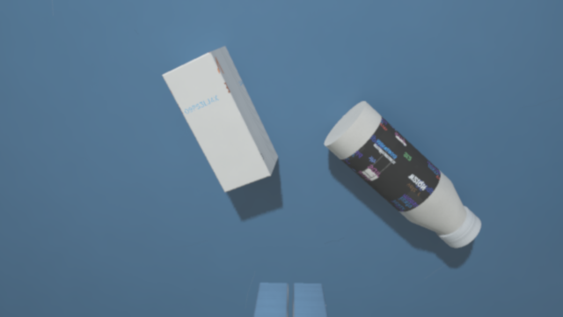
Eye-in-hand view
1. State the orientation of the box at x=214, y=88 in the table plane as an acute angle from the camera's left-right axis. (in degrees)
66°
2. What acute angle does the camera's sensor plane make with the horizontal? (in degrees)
23°
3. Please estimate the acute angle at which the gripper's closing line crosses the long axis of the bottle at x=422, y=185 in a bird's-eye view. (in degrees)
41°
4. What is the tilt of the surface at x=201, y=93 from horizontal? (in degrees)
0°
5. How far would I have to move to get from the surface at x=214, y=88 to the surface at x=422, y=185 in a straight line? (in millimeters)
157mm
